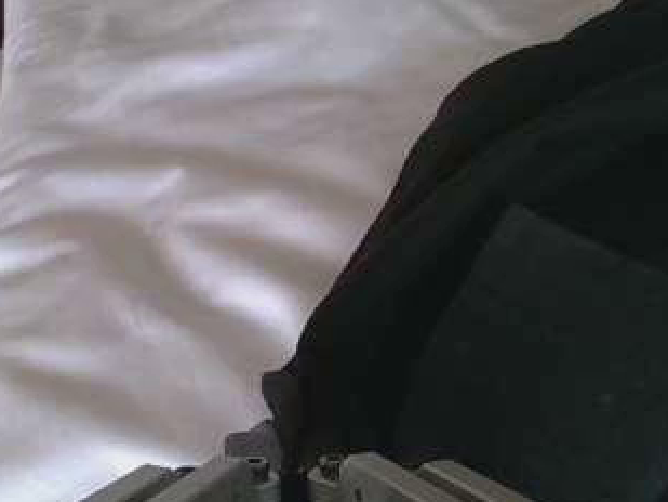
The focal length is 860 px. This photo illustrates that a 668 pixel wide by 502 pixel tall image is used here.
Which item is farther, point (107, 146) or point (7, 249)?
point (107, 146)

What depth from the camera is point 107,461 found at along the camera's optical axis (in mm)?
270

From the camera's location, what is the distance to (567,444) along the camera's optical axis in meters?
0.212

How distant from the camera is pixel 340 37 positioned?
1.455ft

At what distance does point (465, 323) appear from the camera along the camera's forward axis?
0.231 meters

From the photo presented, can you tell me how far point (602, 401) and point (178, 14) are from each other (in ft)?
1.487

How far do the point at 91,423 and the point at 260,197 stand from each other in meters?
0.120

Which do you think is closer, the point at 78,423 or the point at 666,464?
the point at 666,464

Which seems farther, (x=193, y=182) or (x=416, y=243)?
(x=193, y=182)

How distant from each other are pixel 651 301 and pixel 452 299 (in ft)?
0.163

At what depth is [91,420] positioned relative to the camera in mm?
284

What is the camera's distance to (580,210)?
24.5 centimetres

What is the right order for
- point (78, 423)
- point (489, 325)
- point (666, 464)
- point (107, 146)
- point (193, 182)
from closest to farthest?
point (666, 464), point (489, 325), point (78, 423), point (193, 182), point (107, 146)

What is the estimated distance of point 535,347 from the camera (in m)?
0.220

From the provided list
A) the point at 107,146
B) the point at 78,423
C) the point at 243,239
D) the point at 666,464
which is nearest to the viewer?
the point at 666,464

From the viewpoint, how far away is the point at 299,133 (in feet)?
1.276

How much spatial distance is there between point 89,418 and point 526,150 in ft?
0.545

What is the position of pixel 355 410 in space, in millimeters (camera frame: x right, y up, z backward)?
(5, -42, -227)

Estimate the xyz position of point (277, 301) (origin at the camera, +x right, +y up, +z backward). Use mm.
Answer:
(-20, -18, -300)

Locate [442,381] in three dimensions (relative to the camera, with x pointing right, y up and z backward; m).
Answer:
(0.028, -0.034, -0.229)

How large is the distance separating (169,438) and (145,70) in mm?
304

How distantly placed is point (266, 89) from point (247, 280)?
6.11 inches

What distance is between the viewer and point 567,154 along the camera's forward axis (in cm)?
24.4
